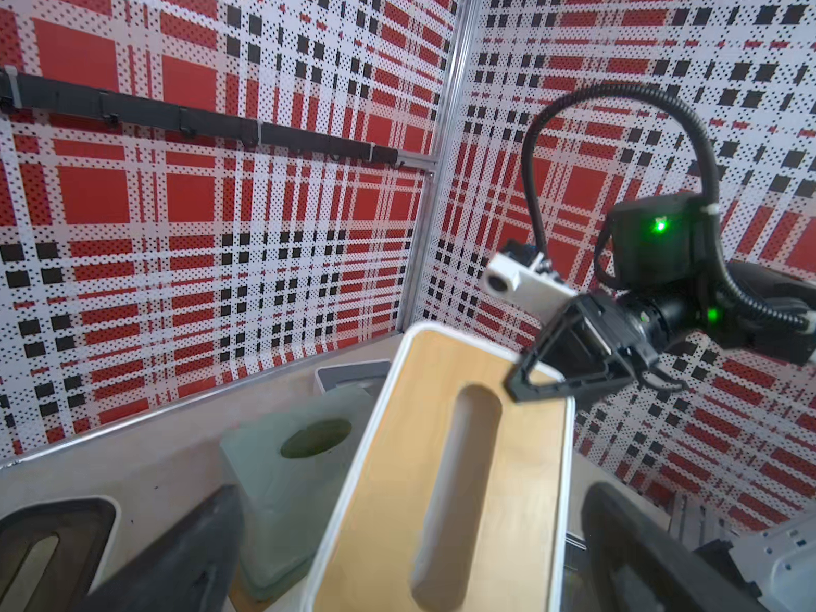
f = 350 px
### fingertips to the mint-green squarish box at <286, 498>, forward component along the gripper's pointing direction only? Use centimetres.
13.9 cm

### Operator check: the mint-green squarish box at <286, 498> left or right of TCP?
Left

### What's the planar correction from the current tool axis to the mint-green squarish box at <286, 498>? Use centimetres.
Left 10.9 cm, down 19.0 cm

